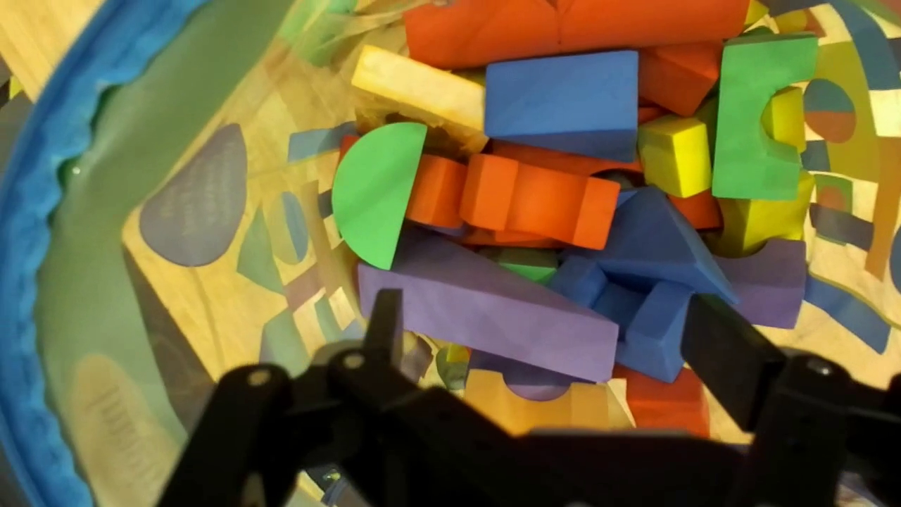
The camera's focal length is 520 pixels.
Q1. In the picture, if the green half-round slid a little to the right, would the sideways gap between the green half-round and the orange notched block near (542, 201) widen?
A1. no

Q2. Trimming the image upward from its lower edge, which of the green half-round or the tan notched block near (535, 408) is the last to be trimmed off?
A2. the green half-round

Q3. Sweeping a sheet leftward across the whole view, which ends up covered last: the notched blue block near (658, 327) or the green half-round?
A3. the green half-round

